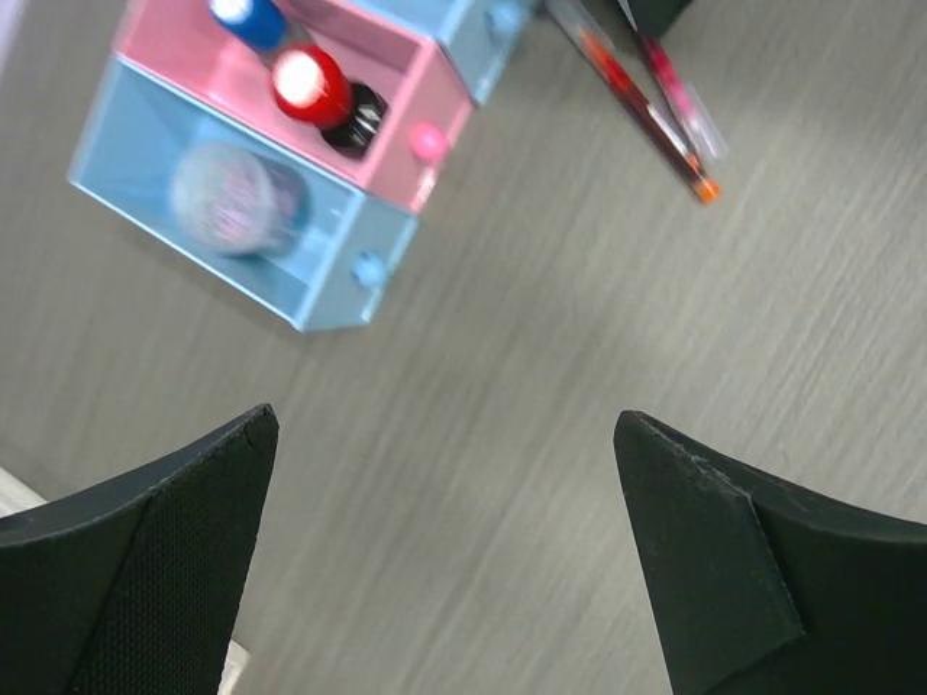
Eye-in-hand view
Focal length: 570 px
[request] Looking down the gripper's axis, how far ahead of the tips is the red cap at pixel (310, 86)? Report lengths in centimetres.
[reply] about 19 centimetres
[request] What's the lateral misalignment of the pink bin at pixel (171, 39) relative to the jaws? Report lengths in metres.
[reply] 0.16 metres to the left
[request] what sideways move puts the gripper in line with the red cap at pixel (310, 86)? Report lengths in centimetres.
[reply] 7 centimetres to the left
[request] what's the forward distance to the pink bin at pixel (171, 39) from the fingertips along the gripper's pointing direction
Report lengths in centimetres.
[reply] about 27 centimetres
